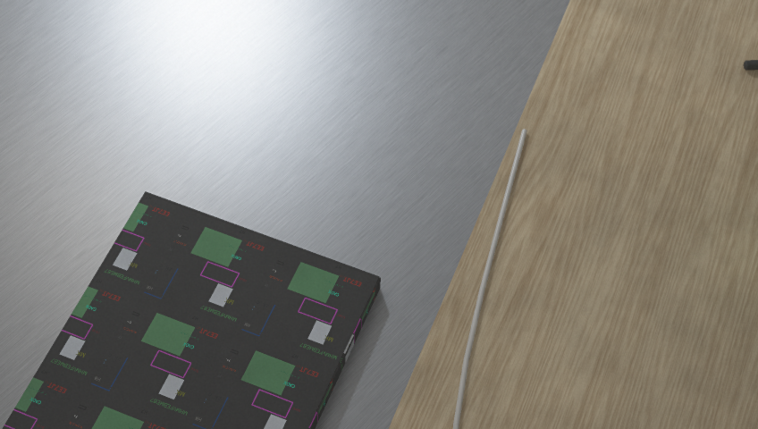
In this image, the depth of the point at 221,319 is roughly 79.1 centimetres.
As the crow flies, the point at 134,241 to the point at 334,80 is 18.8 centimetres.
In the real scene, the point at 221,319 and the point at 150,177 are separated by 12.7 centimetres, point to point.
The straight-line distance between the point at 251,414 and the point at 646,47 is 39.3 centimetres.
